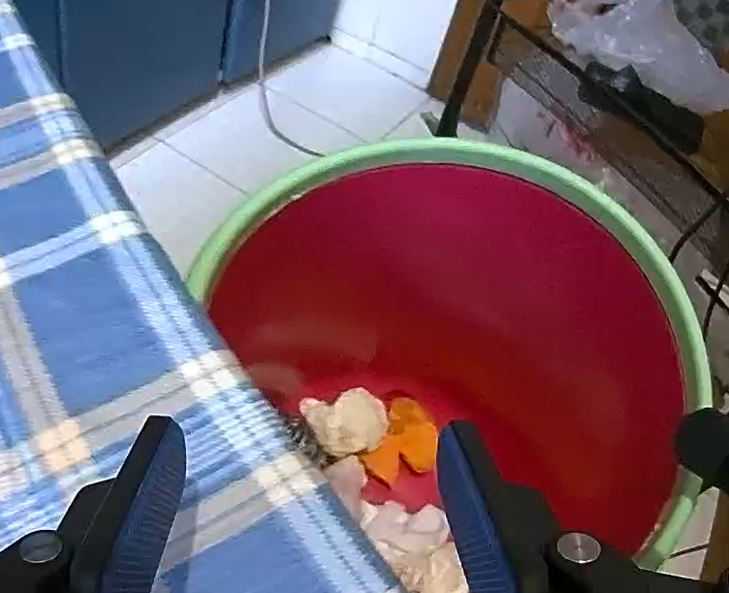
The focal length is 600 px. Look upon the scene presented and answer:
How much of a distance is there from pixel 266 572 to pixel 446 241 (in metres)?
0.24

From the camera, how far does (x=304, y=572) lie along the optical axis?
5.61 inches

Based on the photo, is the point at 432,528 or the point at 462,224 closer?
the point at 462,224

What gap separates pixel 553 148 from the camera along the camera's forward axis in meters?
0.53

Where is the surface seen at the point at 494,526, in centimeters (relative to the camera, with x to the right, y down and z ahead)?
(2.1, 3.6, 8.7)

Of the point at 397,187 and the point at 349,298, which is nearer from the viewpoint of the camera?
the point at 397,187

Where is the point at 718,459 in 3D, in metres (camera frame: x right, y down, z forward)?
(0.100, 0.046, 0.142)

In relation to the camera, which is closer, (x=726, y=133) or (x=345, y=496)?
(x=345, y=496)

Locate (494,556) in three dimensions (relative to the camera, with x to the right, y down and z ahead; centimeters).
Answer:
(2.0, 4.0, 8.4)

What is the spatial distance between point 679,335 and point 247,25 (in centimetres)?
104.0

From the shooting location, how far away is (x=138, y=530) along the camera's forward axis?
8.8cm

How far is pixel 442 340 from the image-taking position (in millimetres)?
420

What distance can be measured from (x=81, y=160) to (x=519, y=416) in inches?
12.98

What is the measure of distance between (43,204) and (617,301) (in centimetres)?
28.3

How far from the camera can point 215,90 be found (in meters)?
1.14

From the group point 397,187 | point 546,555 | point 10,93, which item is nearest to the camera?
point 546,555

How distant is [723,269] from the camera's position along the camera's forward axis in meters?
0.38

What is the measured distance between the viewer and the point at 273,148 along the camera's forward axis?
3.630 feet

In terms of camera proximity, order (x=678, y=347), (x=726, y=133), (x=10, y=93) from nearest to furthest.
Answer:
(x=10, y=93) < (x=678, y=347) < (x=726, y=133)

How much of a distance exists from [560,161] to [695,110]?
139mm

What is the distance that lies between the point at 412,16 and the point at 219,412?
1.29 meters

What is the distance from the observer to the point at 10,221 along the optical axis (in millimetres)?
186

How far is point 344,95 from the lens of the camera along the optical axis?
1267mm
